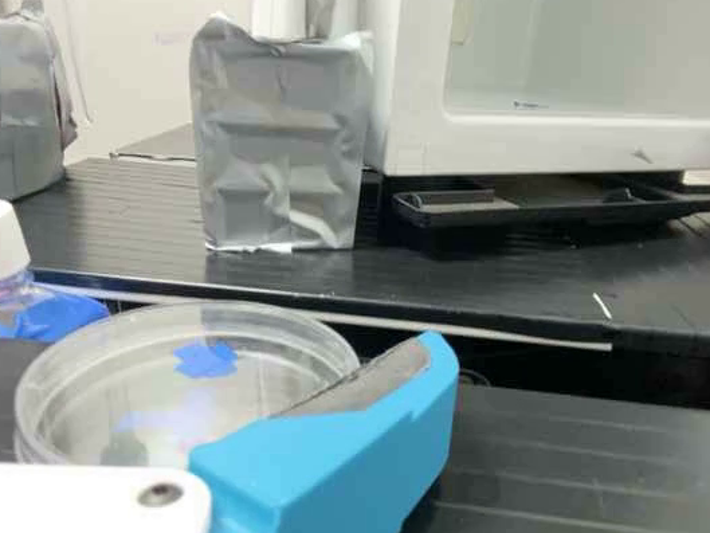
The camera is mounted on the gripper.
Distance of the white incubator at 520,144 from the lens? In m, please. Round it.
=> 0.38 m
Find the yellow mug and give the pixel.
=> I can't answer that: there isn't a yellow mug in the photo.
